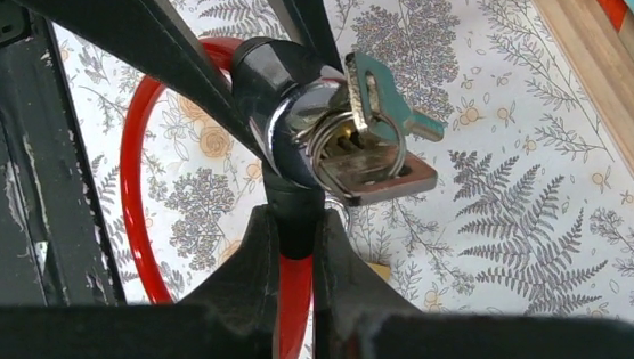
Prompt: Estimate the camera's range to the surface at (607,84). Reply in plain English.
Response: From the viewpoint of this photo, the surface at (607,84) is 358 mm away.

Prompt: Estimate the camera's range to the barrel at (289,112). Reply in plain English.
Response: From the viewpoint of this photo, the barrel at (289,112) is 100 mm away.

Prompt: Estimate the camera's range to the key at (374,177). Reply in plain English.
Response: From the viewpoint of this photo, the key at (374,177) is 98 mm away.

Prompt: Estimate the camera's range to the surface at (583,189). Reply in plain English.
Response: From the viewpoint of this photo, the surface at (583,189) is 391 mm away.

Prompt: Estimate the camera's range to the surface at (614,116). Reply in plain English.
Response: From the viewpoint of this photo, the surface at (614,116) is 372 mm away.

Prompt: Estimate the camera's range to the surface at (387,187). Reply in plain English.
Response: From the viewpoint of this photo, the surface at (387,187) is 99 mm away.

